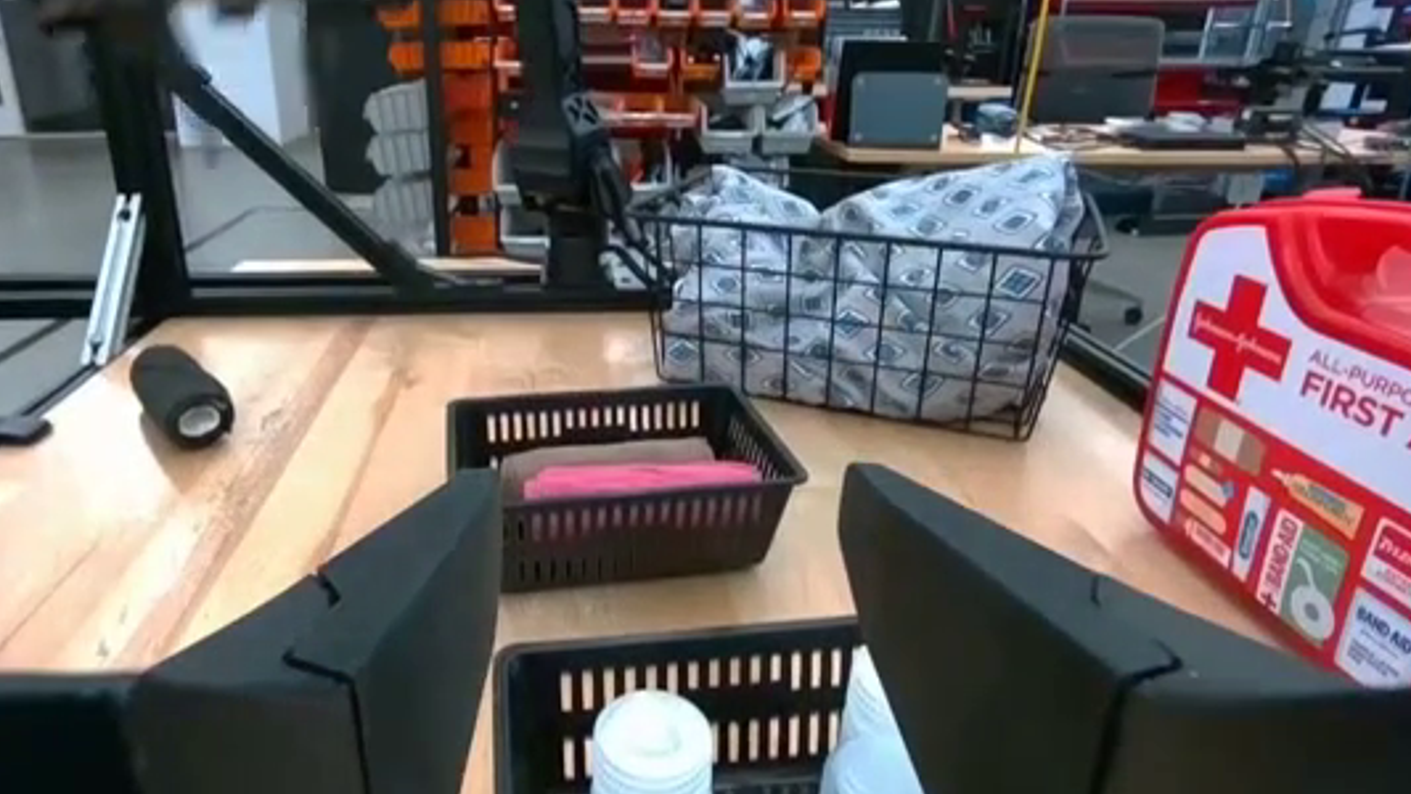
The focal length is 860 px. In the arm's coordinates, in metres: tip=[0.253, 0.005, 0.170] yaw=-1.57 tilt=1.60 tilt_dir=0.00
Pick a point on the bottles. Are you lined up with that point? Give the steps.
Bottles: pixel (649, 760)
Going straight down, the gripper lands: below the image
Gap right in the image ≈ 0.002 m
Gap up in the image ≈ 0.078 m
Image right, in the arm's axes = (cos(yaw), sin(yaw)) = (cos(-1.57), sin(-1.57)) = (0.001, -1.000)
Image up, in the arm's axes = (-sin(yaw), cos(yaw)) = (1.000, 0.001)
Move = gap right · image right + gap up · image up = 0.002 · (0.001, -1.000) + 0.078 · (1.000, 0.001) = (0.078, -0.002) m
Goal = tip + move = (0.253, 0.005) + (0.078, -0.002) = (0.331, 0.003) m
Distance to move = √(0.078² + (-0.002)²) = 0.078 m
Lined up (within 0.02 m)? 0.078 ≥ 0.02, so no
